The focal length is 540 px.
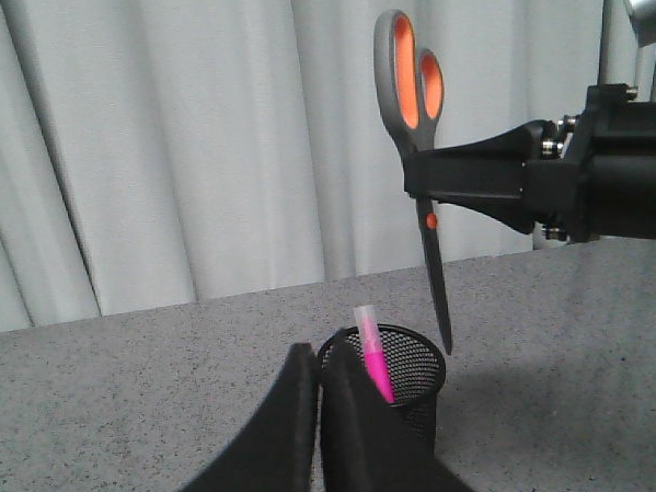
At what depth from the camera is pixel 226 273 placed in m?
0.658

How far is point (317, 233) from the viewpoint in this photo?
0.638 m

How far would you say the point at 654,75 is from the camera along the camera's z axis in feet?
2.278

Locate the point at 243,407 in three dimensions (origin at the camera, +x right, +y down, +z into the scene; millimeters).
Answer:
(-74, 140, 477)

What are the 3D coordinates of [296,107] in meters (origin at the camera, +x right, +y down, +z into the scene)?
(-0.033, -0.145, 0.563)

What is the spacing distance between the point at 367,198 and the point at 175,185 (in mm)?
219

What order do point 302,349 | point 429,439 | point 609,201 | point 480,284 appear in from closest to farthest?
point 302,349, point 609,201, point 429,439, point 480,284

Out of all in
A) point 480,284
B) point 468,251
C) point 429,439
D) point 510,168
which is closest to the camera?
point 510,168

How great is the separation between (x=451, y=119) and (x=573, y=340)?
0.894 ft

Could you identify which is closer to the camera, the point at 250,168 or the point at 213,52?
the point at 213,52

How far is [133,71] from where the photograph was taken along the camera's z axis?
524mm

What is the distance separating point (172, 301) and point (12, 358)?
0.166m

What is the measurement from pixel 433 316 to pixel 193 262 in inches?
11.26

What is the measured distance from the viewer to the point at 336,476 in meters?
0.084

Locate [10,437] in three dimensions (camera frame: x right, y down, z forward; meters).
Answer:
(-0.264, 0.159, 0.455)

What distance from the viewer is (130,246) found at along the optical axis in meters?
0.586

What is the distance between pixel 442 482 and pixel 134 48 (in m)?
0.543

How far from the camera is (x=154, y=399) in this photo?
490mm

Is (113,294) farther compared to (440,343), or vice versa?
(113,294)

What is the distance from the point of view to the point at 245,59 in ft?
1.758

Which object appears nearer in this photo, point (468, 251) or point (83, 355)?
point (83, 355)

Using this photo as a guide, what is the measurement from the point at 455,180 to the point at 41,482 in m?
0.378

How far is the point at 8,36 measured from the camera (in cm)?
48.1
